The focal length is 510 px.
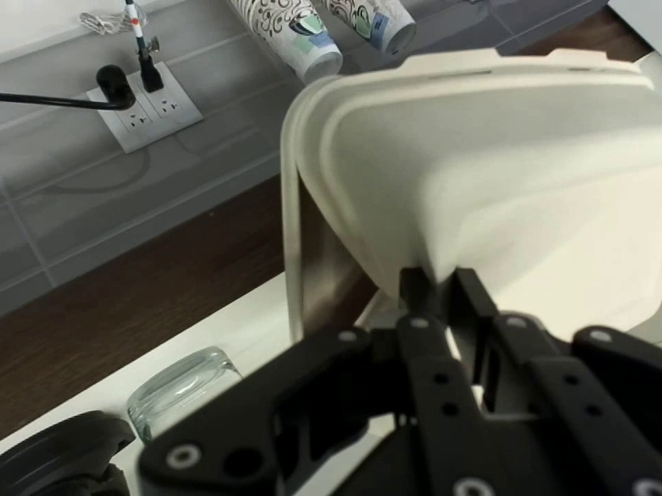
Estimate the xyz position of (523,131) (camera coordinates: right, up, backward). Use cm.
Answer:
(6.2, 3.8, -16.2)

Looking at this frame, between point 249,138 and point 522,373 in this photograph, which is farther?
point 249,138

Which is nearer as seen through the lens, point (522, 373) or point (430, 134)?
point (522, 373)

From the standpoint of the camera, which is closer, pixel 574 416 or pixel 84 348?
pixel 574 416

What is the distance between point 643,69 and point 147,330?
44.6 cm

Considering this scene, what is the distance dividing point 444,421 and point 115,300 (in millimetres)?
234

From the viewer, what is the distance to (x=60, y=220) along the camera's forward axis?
2.077 feet

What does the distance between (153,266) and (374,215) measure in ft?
0.555

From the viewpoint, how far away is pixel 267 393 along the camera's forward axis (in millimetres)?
99

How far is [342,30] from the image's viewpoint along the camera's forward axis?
0.752 meters

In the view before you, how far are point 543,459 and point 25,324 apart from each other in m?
0.264

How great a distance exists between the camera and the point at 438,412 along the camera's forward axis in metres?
0.087

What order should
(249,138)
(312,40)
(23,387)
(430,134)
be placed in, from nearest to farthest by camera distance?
1. (430,134)
2. (23,387)
3. (312,40)
4. (249,138)

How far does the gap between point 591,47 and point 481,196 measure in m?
0.342

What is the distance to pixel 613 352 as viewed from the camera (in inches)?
4.42

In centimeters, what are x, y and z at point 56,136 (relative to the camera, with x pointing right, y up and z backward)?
(-36.2, 14.8, -67.7)

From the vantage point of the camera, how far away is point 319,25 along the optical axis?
2.099 ft

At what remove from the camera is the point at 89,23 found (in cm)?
72.0

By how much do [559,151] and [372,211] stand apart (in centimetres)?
6.2

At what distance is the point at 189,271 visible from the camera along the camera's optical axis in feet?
0.944

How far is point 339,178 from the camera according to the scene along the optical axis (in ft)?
0.553

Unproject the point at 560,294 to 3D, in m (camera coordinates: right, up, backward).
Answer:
(0.085, -0.017, -0.184)

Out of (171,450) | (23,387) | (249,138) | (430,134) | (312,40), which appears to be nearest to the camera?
(171,450)
